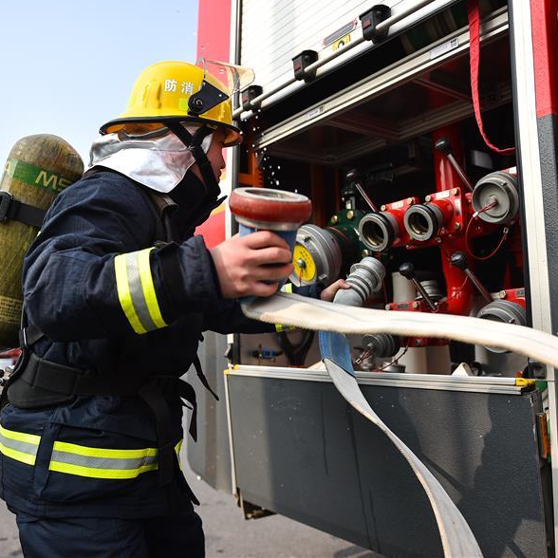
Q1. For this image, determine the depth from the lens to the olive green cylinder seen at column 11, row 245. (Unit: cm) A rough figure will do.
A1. 176 centimetres

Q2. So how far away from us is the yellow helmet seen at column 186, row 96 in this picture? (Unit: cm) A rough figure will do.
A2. 168 centimetres

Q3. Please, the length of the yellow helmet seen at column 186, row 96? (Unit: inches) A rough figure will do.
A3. 14 inches

